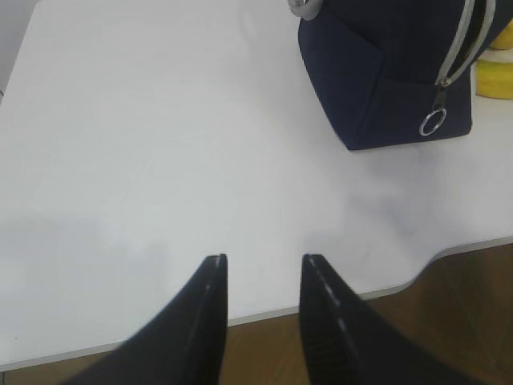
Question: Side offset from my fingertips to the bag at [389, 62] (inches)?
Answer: 4.2 right

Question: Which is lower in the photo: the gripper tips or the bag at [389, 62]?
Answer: the gripper tips

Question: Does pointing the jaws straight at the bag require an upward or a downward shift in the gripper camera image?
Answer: up

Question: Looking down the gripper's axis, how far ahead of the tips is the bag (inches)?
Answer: 9.6

